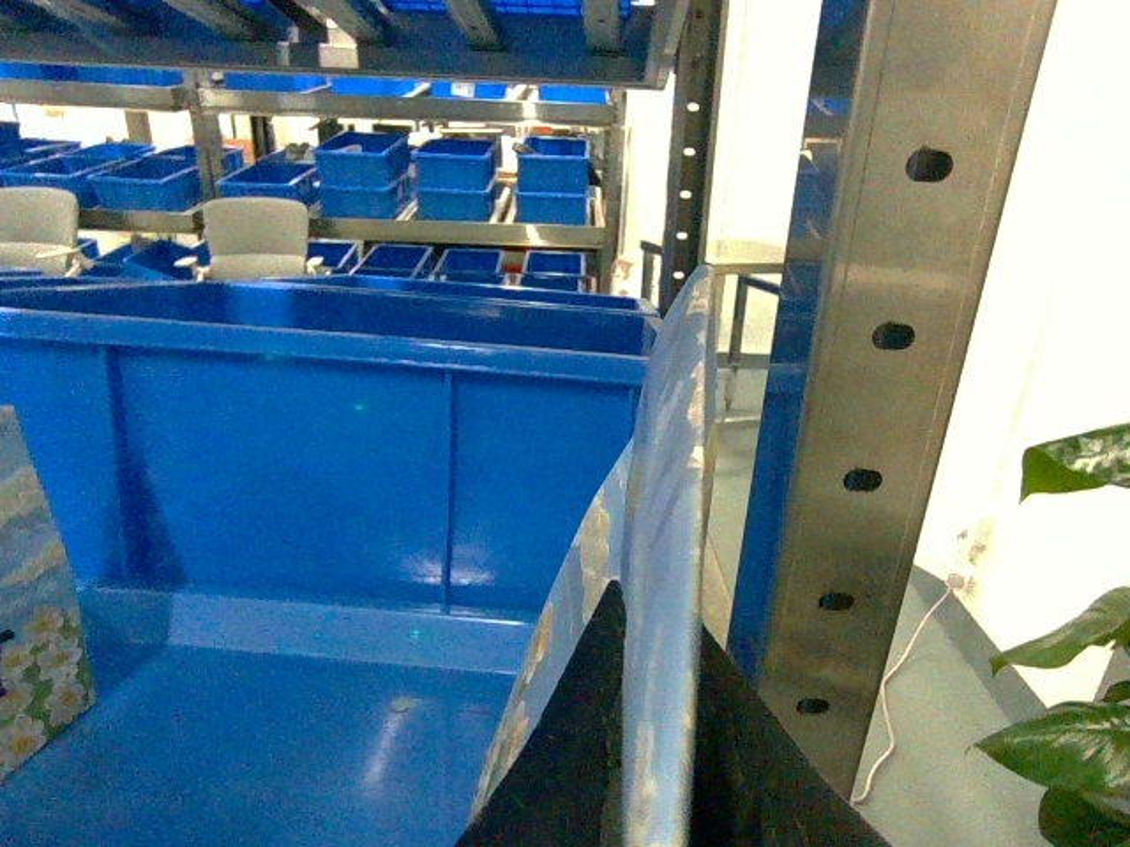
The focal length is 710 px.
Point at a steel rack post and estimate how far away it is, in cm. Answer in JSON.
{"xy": [883, 353], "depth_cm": 21.6}
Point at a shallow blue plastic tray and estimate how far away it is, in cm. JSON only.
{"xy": [265, 742], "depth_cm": 34.5}
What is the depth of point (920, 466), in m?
0.231
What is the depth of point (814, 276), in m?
0.215
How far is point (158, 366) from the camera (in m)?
0.383
